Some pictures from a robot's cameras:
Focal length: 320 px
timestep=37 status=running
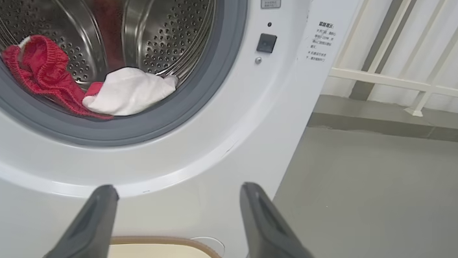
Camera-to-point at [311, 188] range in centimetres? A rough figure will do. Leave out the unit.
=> 98
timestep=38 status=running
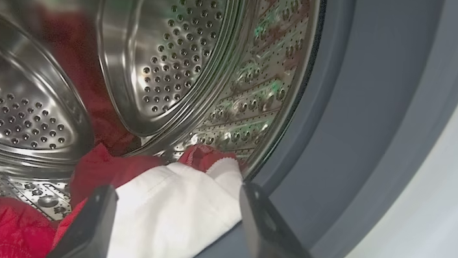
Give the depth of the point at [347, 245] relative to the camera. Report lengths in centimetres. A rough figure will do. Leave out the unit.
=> 15
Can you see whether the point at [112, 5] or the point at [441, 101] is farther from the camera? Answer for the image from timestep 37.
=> point at [441, 101]
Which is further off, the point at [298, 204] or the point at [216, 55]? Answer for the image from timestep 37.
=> point at [298, 204]
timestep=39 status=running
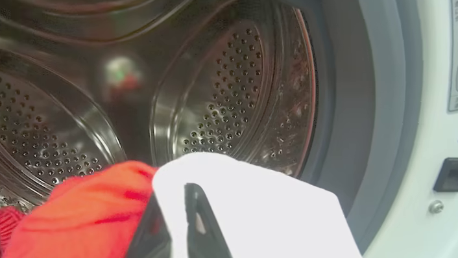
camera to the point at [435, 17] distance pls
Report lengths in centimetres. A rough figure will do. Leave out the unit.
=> 15
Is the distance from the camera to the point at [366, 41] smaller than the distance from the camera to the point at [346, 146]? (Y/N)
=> Y.
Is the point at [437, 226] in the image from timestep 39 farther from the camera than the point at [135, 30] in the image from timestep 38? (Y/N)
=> N.
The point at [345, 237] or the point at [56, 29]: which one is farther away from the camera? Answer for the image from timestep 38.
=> point at [56, 29]
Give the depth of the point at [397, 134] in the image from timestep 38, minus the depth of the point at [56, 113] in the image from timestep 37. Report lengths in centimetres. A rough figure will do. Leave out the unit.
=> -26
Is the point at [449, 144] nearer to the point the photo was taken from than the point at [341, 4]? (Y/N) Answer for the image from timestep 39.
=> N.
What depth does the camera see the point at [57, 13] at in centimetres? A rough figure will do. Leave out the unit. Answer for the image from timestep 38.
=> 33
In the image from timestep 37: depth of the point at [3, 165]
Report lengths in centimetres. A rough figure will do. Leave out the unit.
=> 37
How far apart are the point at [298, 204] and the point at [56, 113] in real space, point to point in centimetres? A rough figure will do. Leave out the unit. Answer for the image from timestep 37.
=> 70
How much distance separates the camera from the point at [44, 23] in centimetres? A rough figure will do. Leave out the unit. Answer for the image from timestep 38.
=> 33
